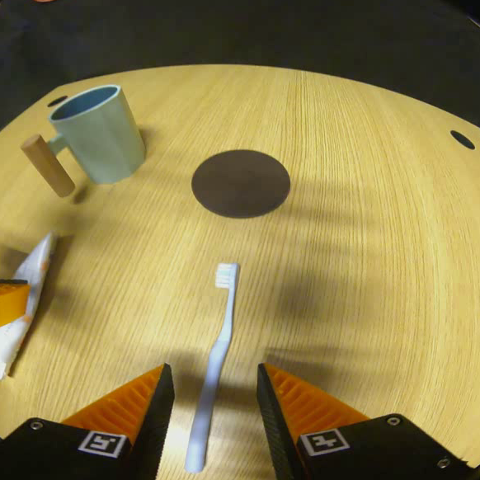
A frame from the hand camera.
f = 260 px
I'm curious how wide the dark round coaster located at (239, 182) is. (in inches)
Roughly 3.7 inches.
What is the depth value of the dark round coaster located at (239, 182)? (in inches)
Roughly 9.5 inches.
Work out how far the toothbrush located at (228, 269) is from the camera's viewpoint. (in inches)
Roughly 8.0 inches.
